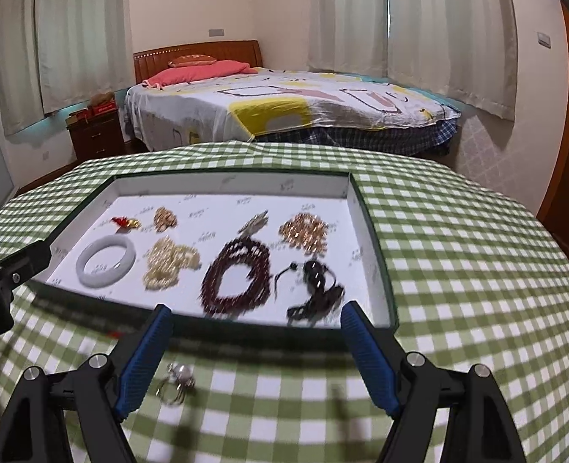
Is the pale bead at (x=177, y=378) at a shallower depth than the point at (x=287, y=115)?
yep

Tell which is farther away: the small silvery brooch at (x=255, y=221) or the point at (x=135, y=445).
small silvery brooch at (x=255, y=221)

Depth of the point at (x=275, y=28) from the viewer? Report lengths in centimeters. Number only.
205.4

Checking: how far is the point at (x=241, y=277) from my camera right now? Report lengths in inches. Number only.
8.2

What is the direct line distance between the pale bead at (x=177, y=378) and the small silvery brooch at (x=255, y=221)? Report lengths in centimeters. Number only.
16.7

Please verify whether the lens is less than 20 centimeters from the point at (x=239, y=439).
yep

